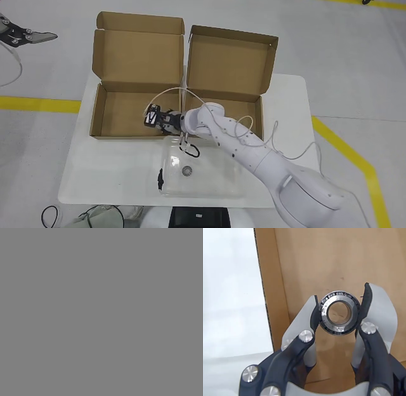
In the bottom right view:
Query: Could you check if the spot at (346, 265) is closer to the camera than 71 mm? Reply YES or NO.
Result: NO
Query: Which is at a greater distance from the camera, the spot at (229, 359) or the spot at (298, 381)?
Result: That would be the spot at (229, 359).
Query: between the spot at (276, 273) and the spot at (246, 336) which is further from camera
Result: The spot at (246, 336) is further away.
Query: Quick one: depth of the spot at (400, 356)?
Result: It's roughly 163 mm from the lens.
